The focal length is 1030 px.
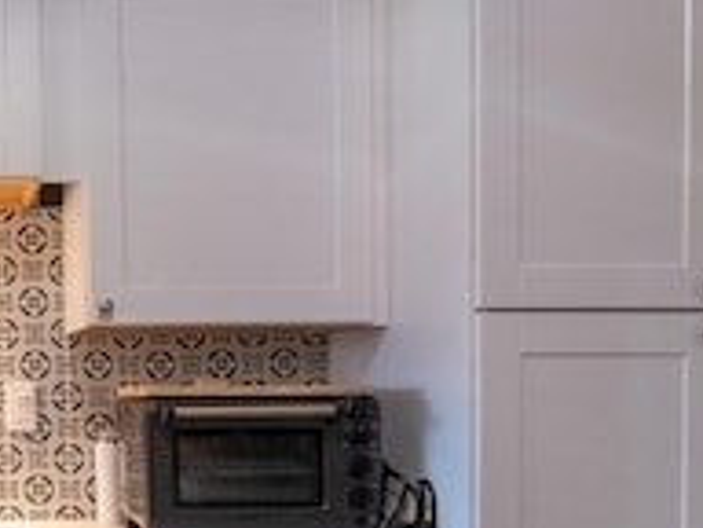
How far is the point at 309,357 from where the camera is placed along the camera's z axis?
8.11ft

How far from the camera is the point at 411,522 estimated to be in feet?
6.52

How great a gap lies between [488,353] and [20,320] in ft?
3.81

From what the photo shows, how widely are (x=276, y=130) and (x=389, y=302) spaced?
423mm

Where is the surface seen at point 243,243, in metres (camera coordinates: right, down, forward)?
(-0.23, -0.04, 2.12)

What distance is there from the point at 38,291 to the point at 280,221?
0.67 m

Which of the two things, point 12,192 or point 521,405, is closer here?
point 521,405

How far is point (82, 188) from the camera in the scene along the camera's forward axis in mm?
2120

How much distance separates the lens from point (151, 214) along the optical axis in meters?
2.10

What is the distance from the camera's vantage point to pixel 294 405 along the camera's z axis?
1982 millimetres

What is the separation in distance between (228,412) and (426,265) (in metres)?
0.48

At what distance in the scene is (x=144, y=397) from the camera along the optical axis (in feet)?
6.54

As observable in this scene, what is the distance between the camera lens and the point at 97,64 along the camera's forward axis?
211cm

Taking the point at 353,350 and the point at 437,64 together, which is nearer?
the point at 437,64

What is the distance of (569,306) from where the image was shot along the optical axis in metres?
1.86

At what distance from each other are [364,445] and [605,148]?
2.29ft

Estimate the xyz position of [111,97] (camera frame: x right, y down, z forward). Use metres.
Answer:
(-0.49, -0.33, 2.10)

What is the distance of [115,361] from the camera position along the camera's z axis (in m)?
2.41

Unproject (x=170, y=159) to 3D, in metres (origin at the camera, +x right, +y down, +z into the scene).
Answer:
(-0.38, -0.21, 2.11)

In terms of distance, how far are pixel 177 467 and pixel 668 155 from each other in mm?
1067
